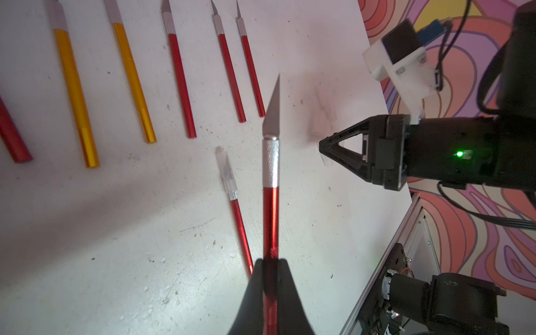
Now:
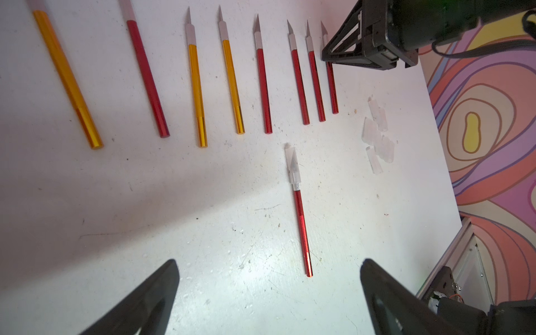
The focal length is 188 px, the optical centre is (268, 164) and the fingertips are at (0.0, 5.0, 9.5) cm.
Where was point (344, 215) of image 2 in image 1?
[293, 215]
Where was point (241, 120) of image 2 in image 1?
[150, 126]
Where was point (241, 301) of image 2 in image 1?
out of view
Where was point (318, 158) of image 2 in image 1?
[260, 158]
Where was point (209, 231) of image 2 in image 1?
[114, 270]
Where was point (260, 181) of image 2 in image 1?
[185, 196]
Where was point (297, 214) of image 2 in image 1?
[236, 226]
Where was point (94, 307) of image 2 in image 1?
out of view
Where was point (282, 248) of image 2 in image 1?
[220, 267]
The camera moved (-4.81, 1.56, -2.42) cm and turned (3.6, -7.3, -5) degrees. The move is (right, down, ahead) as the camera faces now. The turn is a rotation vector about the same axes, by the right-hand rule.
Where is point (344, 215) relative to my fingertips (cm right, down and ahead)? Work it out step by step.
In image 1: (293, 215)
Lens distortion: small
Corrected for the turn = (293, 215) rotated by (-3.6, 7.3, 5) degrees = (313, 233)
Disparity in x = 313 - 344 = -31 px
Pixels from centre = 313 - 268 = 45 px
Depth = (focal length * move right - pixels from centre * move ahead) / disparity = (188 * (-4.81) - 45 * (-2.42)) / (-31) = (-904.28 - (-108.9)) / (-31) = -795.38 / (-31) = 25.7 cm
Right of the camera ~ 10.3 cm
Down from the camera ~ 6.4 cm
Offset = (right, down, depth) - fingertips = (10.3, 6.4, 25.7) - (0.0, 5.0, 9.5) = (10.3, 1.4, 16.2) cm
Between the fingers? no
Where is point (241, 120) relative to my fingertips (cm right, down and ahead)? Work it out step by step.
In image 1: (150, 126)
Lens distortion: small
Corrected for the turn = (150, 126) rotated by (-3.6, 7.3, 5) degrees = (185, 132)
Disparity in x = 185 - 241 = -56 px
Pixels from centre = 185 - 268 = -83 px
Depth = (focal length * move right - pixels from centre * move ahead) / disparity = (188 * (-4.81) - (-83) * (-2.42)) / (-56) = (-904.28 - 200.86) / (-56) = -1105.14 / (-56) = 19.7 cm
Right of the camera ~ -2.8 cm
Down from the camera ~ -4.3 cm
Offset = (right, down, depth) - fingertips = (-2.8, -4.3, 19.7) - (0.0, 5.0, 9.5) = (-2.8, -9.3, 10.2) cm
Between the fingers? no
